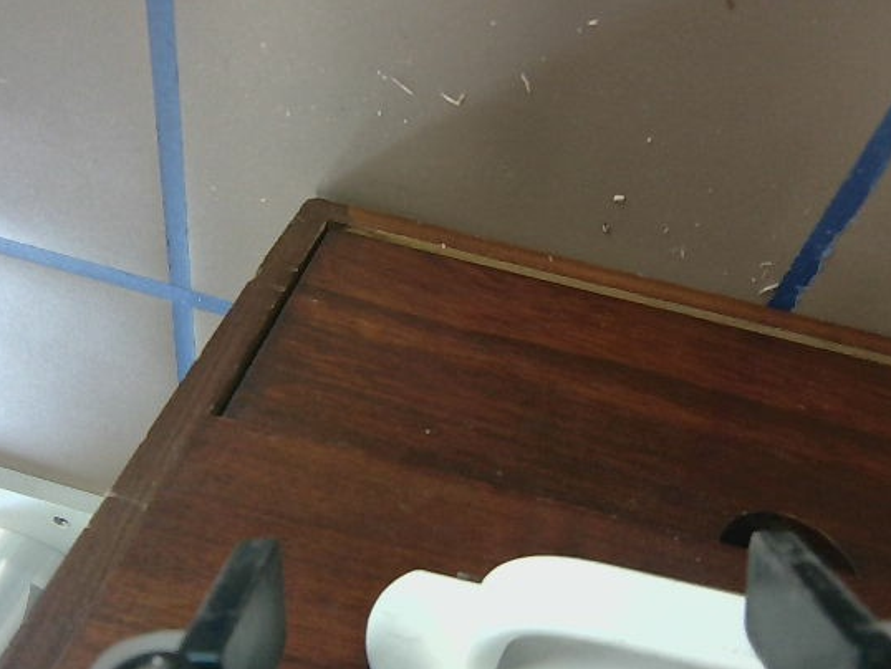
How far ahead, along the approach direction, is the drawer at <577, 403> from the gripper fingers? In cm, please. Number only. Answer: 8.5
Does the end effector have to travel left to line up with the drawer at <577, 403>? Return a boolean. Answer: False
